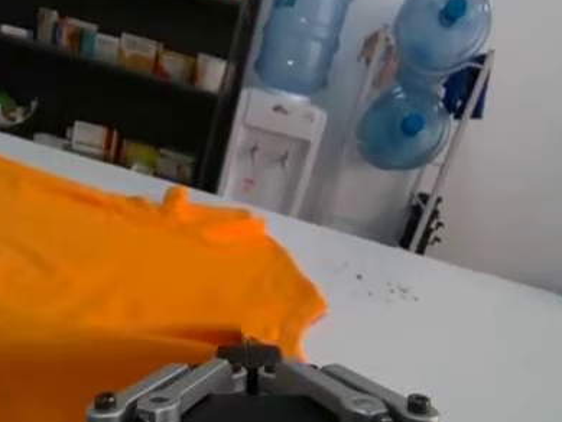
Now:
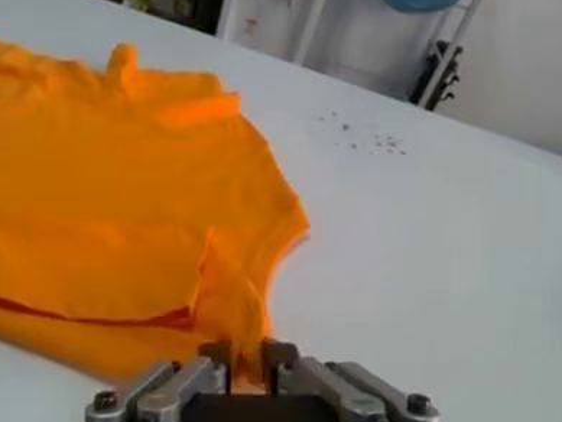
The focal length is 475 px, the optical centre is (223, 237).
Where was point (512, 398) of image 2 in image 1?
out of view
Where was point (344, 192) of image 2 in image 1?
[370, 338]
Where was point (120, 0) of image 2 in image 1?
[129, 166]
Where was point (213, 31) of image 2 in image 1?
[214, 189]
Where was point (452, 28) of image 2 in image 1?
[430, 181]
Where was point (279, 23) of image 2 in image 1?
[274, 182]
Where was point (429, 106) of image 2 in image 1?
[419, 249]
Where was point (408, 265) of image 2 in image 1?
[445, 409]
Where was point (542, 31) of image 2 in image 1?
[510, 182]
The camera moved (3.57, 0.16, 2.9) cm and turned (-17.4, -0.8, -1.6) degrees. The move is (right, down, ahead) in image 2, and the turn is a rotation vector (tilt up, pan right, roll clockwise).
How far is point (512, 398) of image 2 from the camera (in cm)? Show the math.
Same point in image 1: out of view, so can't triangulate
Depth by eye ≈ 29.0 cm
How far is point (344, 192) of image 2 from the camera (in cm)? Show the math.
Same point in image 1: (370, 338)
Lens distortion: small
Corrected for the turn = (370, 338) rotated by (17.4, 0.8, 1.6) degrees = (374, 196)
Disparity in x = 374 − 344 = 30 px
Pixels from centre = 374 − 223 = 151 px
Depth = (focal length × move right − pixels from centre × move ahead) ÷ disparity = (475 × 3.57 − 151 × 2.9) ÷ 30 = (1695.75 − 437.9) ÷ 30 = 1257.85 ÷ 30 = 41.9 cm
